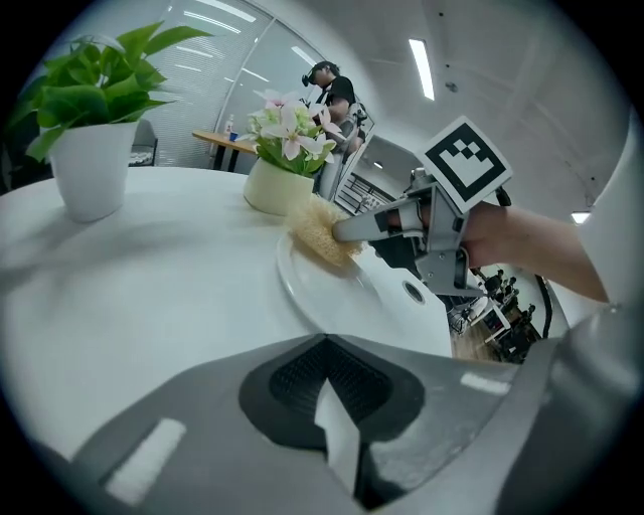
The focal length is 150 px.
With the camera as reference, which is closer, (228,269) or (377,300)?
(228,269)

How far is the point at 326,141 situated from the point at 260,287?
0.28 meters

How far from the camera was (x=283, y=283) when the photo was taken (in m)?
0.15

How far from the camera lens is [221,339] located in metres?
0.08

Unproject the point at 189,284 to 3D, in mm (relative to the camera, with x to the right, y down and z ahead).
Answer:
(-104, 20, 95)

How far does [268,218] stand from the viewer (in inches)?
9.04

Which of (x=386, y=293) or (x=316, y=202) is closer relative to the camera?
(x=316, y=202)

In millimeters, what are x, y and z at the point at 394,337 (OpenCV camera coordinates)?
(83, 92, 154)

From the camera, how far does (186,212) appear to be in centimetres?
14.6

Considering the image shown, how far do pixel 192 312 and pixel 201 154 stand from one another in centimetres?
216.4

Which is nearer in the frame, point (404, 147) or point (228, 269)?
point (228, 269)

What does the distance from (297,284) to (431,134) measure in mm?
3931

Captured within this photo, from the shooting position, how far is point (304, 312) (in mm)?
125

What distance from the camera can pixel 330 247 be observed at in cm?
18.7

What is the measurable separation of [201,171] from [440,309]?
1.995 ft

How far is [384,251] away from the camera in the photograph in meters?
0.19

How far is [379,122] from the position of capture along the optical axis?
2688 mm

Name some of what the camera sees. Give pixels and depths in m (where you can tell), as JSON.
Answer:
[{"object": "white table", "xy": [151, 271]}, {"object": "white plate", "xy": [342, 297], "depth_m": 0.166}]
